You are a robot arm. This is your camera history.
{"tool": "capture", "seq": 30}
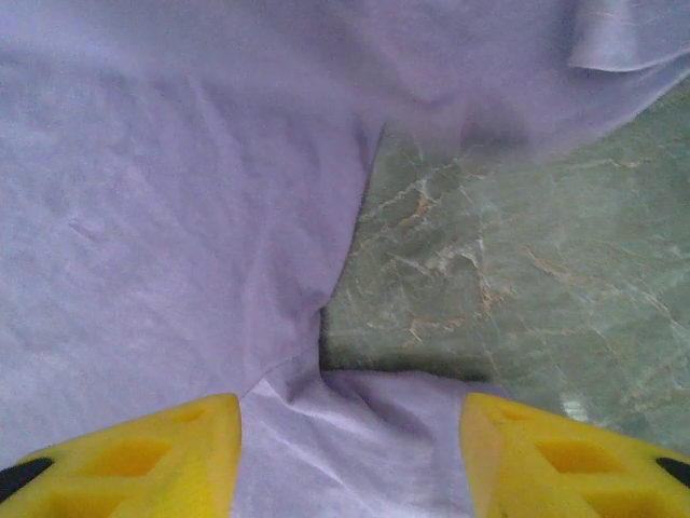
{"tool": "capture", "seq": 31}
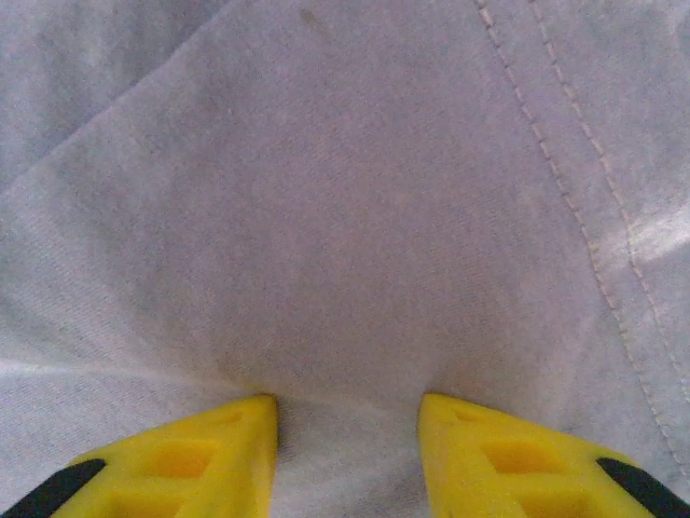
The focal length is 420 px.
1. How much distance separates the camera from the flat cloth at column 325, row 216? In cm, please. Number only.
7.6
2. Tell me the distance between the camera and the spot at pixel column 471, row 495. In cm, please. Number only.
6.0
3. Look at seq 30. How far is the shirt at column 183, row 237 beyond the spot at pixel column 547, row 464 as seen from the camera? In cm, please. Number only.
12.4
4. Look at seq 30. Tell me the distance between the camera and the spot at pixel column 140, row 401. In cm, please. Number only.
20.5
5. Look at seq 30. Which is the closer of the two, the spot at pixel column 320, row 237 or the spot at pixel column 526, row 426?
spot at pixel column 526, row 426
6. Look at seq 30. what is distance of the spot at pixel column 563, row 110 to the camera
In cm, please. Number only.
15.3
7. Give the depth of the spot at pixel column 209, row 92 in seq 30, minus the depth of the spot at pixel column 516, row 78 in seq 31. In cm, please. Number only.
10.6
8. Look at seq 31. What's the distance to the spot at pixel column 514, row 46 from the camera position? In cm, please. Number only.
6.5
